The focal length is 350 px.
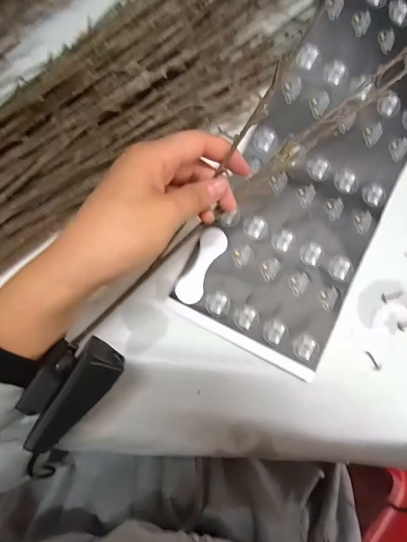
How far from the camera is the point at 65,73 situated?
292 mm

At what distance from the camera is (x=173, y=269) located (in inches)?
12.79

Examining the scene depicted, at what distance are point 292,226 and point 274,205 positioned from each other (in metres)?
0.026

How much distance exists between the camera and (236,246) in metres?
0.328

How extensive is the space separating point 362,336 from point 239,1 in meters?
0.350

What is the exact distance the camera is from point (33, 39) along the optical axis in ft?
1.187

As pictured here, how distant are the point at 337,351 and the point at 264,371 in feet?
0.225

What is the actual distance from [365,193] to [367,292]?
0.095m

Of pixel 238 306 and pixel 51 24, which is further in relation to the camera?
pixel 51 24

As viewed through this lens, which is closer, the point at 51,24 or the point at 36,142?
the point at 36,142

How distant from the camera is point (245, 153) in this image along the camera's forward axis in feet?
1.093

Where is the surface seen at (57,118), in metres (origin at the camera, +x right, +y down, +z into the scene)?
(-0.129, -0.136, 0.305)

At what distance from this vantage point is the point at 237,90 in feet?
1.040

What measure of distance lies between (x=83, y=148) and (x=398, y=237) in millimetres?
302

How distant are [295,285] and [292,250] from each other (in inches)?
1.32

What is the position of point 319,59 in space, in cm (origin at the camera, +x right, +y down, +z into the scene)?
(10.6, -19.3, 31.4)

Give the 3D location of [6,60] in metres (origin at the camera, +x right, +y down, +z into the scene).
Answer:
(-0.205, -0.219, 0.357)

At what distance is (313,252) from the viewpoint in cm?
32.4

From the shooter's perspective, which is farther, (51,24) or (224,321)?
(51,24)

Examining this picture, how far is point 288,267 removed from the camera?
1.069ft

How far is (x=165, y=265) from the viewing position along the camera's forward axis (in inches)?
12.74
